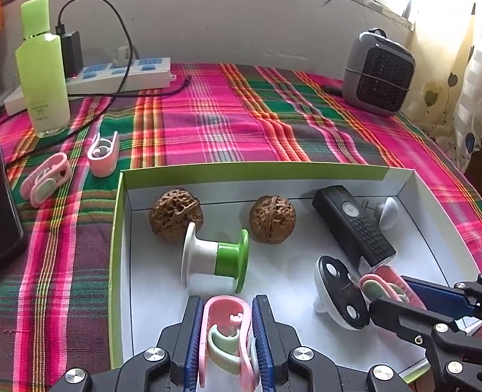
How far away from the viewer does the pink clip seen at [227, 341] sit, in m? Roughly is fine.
I'd estimate 0.10 m.

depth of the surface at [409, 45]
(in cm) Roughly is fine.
Looks like 53 cm.

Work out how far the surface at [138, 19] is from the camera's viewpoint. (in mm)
Its depth is about 393 mm.

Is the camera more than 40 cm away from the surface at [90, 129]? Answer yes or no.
no

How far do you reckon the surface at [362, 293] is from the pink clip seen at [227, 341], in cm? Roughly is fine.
Around 9 cm.

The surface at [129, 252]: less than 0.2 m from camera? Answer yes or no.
yes

